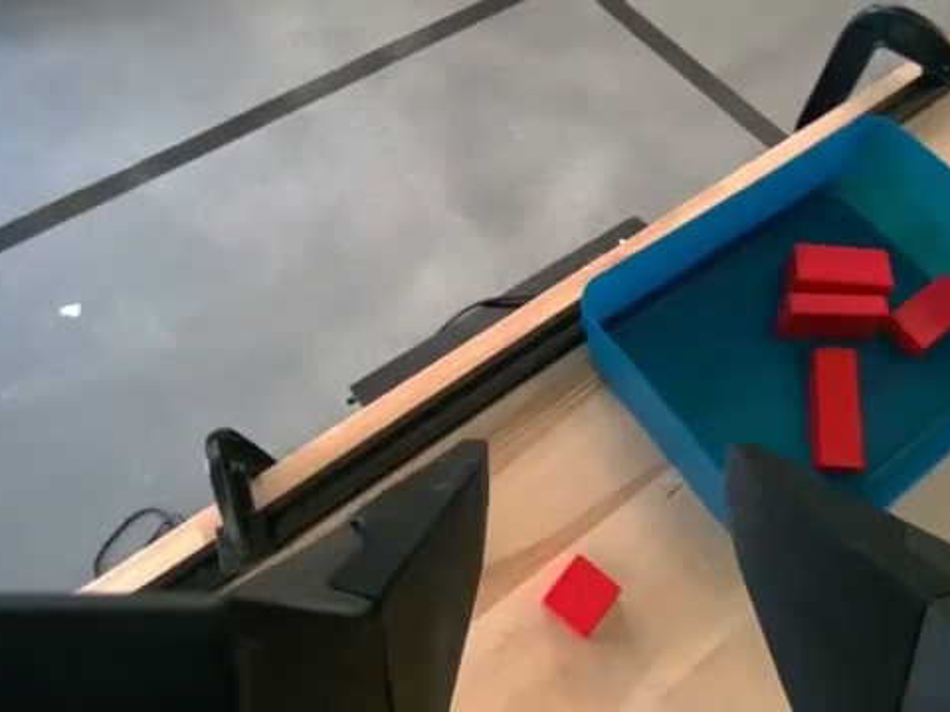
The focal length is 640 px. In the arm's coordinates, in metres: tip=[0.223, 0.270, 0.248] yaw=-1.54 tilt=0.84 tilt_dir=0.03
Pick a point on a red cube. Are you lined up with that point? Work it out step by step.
Red cube: pixel (584, 592)
Spot straight below the gripper: (580, 622)
Offset right in the picture ≈ 0.001 m
Offset up in the picture ≈ 0.015 m
Picture right, in the arm's axes = (cos(yaw), sin(yaw)) = (cos(-1.54), sin(-1.54)) = (0.031, -1.000)
Picture up, in the arm's axes = (-sin(yaw), cos(yaw)) = (1.000, 0.031)
Move = offset right * picture right + offset up * picture up = 0.001 * (0.031, -1.000) + 0.015 * (1.000, 0.031) = (0.015, -0.001) m
New position = tip + move = (0.223, 0.270) + (0.015, -0.001) = (0.238, 0.269) m
Distance to move = sqrt(0.015^2 + (-0.001)^2) = 0.015 m
Lined up (within 0.02 m)? 0.015 < 0.02, so yes
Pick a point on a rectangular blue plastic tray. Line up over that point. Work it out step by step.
Rectangular blue plastic tray: pixel (695, 362)
Spot straight below the gripper: (580, 622)
Offset right in the picture ≈ 0.075 m
Offset up in the picture ≈ 0.156 m
Picture right, in the arm's axes = (cos(yaw), sin(yaw)) = (cos(-1.54), sin(-1.54)) = (0.031, -1.000)
Picture up, in the arm's axes = (-sin(yaw), cos(yaw)) = (1.000, 0.031)
Move = offset right * picture right + offset up * picture up = 0.075 * (0.031, -1.000) + 0.156 * (1.000, 0.031) = (0.158, -0.070) m
New position = tip + move = (0.223, 0.270) + (0.158, -0.070) = (0.381, 0.200) m
Distance to move = sqrt(0.158^2 + (-0.070)^2) = 0.173 m
Already lined up (within 0.02 m)? 0.173 >= 0.02, so no
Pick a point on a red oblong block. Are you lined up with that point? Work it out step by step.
Red oblong block: pixel (836, 364)
Spot straight below the gripper: (580, 622)
Offset right in the picture ≈ 0.158 m
Offset up in the picture ≈ 0.147 m
Picture right, in the arm's axes = (cos(yaw), sin(yaw)) = (cos(-1.54), sin(-1.54)) = (0.031, -1.000)
Picture up, in the arm's axes = (-sin(yaw), cos(yaw)) = (1.000, 0.031)
Move = offset right * picture right + offset up * picture up = 0.158 * (0.031, -1.000) + 0.147 * (1.000, 0.031) = (0.152, -0.153) m
New position = tip + move = (0.223, 0.270) + (0.152, -0.153) = (0.375, 0.117) m
Distance to move = sqrt(0.152^2 + (-0.153)^2) = 0.216 m
Lined up (within 0.02 m)? 0.216 >= 0.02, so no
